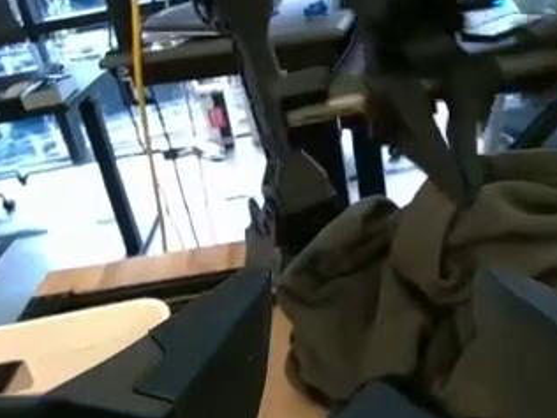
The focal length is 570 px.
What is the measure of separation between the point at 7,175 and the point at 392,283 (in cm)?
353.8

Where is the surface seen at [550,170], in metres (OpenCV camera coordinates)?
(0.250, -0.036, 0.510)

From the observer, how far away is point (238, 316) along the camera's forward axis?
0.269 ft

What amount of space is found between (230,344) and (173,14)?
53.85 inches

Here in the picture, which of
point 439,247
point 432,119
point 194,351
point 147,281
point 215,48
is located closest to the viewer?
point 194,351

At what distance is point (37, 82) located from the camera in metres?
2.051

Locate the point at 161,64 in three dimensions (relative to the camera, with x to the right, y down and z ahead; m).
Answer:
(-0.248, -0.308, 1.220)

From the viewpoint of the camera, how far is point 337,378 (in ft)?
1.639

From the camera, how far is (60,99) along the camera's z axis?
1.906 metres

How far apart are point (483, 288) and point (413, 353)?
1.247ft

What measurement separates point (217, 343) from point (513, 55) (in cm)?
30.7

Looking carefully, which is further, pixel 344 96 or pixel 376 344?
pixel 376 344

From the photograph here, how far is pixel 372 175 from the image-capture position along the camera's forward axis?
58.68 inches

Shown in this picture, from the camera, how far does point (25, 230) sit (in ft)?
9.420

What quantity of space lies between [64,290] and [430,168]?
710 mm

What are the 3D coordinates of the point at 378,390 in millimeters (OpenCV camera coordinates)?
(78, 141, 445)

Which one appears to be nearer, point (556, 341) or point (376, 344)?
point (556, 341)

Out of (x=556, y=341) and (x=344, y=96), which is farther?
(x=344, y=96)

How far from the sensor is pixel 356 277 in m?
0.512

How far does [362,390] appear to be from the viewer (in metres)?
0.455

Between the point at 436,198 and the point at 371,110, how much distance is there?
0.193 metres

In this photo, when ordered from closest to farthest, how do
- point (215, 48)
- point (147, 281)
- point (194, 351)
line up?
point (194, 351) → point (147, 281) → point (215, 48)

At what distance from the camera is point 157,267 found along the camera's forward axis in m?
0.888
